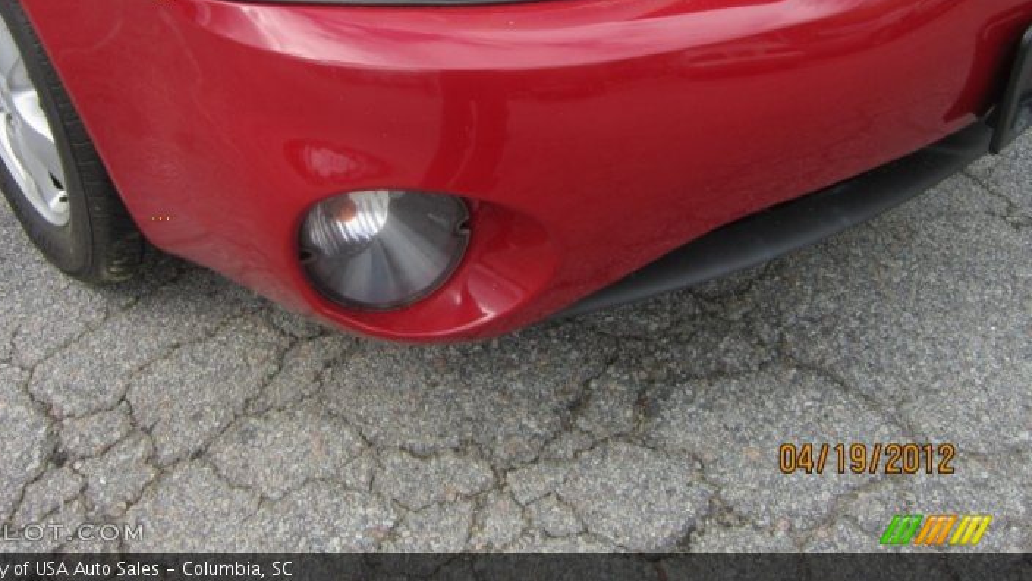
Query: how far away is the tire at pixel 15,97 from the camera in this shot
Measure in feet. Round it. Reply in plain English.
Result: Close to 6ft.
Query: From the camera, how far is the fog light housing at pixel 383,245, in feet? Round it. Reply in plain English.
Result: The fog light housing at pixel 383,245 sits about 5ft away.
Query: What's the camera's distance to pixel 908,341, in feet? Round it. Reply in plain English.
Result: Somewhere near 6ft.
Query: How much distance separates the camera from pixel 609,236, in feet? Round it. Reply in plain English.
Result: Approximately 5ft.
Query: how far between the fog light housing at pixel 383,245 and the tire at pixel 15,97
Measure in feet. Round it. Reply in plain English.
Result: Roughly 2ft in a straight line.
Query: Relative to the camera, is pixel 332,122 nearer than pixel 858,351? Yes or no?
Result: Yes.
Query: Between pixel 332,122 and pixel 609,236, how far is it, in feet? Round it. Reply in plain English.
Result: About 1ft apart.
